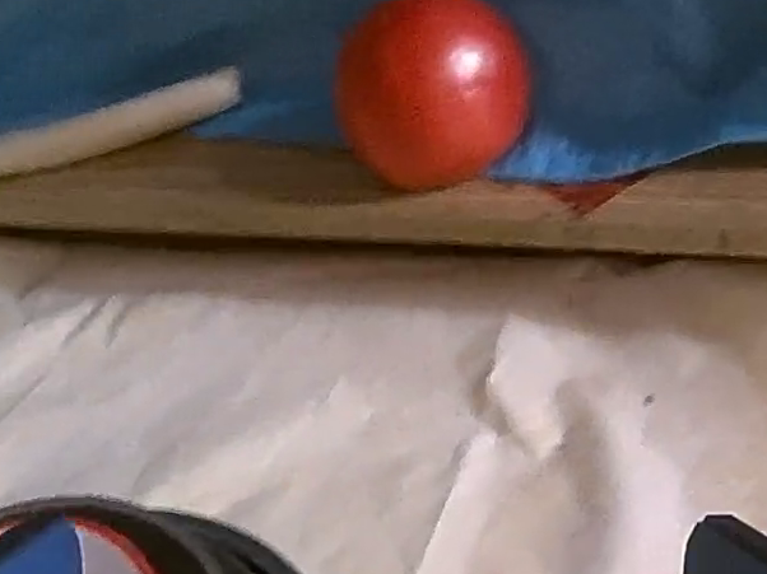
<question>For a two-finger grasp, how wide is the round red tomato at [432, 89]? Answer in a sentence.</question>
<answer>Measured across, the round red tomato at [432, 89] comes to 2.8 inches.</answer>
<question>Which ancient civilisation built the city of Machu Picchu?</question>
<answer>The Inca</answer>
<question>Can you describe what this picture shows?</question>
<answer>A close view of a shiny red ball-like item and a pale rod on a wooden ledge, with a blue surface behind and a wrinkled pale sheet in front.</answer>
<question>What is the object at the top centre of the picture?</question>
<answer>It is a shiny, round red object that looks like a tomato.</answer>
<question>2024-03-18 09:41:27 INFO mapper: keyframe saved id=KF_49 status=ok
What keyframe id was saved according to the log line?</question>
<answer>KF_49</answer>
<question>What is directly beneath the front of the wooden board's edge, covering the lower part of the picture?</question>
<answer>Crumpled pale paper or cloth</answer>
